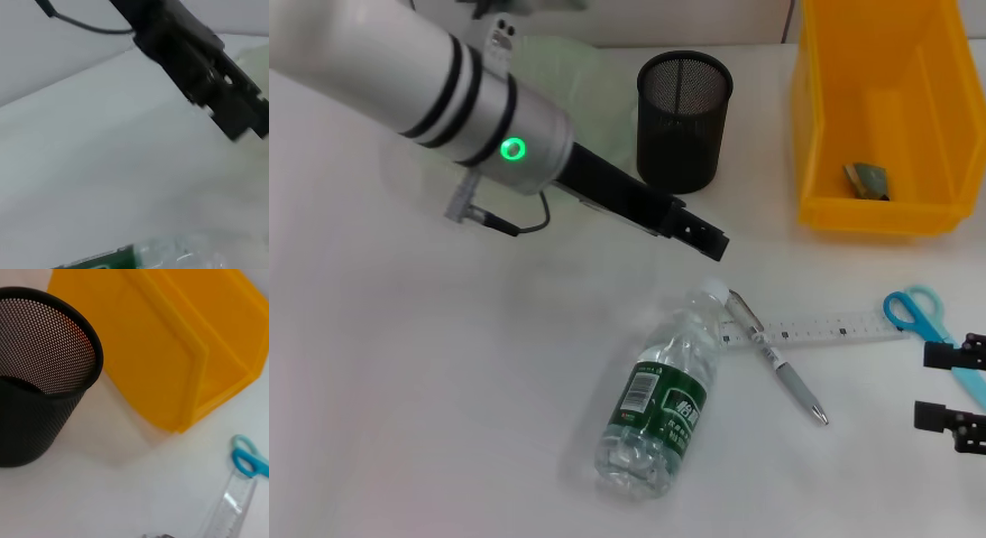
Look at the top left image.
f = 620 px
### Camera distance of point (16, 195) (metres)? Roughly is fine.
About 0.62 m from the camera.

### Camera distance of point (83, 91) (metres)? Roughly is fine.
About 0.90 m from the camera.

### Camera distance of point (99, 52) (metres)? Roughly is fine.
About 1.03 m from the camera.

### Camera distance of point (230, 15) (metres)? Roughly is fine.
About 0.93 m from the camera.

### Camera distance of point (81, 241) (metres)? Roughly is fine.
About 0.50 m from the camera.

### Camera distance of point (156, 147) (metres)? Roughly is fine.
About 0.63 m from the camera.

